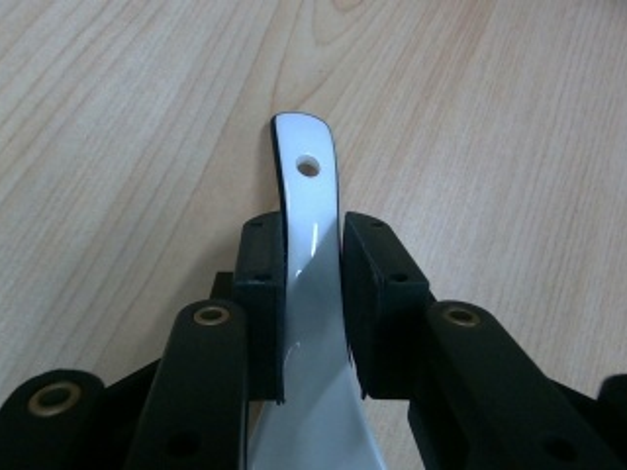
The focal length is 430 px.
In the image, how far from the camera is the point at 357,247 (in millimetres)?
89

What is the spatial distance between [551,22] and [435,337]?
14.4 cm

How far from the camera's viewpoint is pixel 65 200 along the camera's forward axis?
0.344 feet

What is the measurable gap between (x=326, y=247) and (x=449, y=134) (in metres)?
0.065

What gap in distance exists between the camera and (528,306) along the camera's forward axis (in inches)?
5.05

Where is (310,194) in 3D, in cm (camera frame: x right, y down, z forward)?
(-0.1, -0.9, 10.0)

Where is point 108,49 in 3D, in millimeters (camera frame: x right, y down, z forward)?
(-59, -54, 118)

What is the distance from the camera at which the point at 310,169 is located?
114mm

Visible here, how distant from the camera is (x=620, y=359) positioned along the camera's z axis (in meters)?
0.131

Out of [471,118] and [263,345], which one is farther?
[471,118]

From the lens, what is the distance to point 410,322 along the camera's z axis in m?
0.077

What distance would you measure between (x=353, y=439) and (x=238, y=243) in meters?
0.055

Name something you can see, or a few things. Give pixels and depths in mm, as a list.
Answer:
- wooden table [53, 147]: 107 mm
- white spoon [308, 196]: 100 mm

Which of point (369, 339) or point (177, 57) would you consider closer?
point (369, 339)

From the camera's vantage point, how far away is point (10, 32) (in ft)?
0.368

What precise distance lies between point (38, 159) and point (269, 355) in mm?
82

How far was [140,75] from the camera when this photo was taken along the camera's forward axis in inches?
4.64

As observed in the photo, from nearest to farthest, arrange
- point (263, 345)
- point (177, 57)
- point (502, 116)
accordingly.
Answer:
point (263, 345), point (177, 57), point (502, 116)
